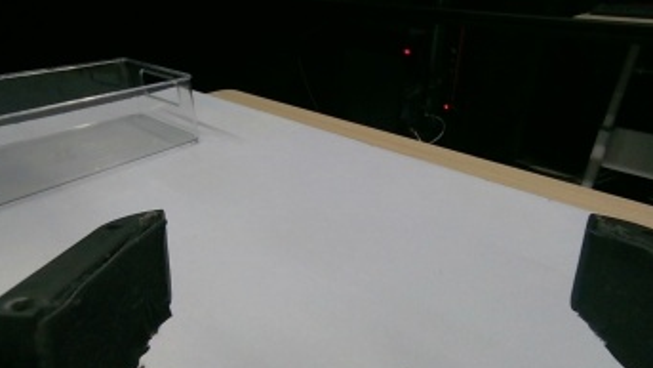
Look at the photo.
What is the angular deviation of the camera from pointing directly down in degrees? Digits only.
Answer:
63
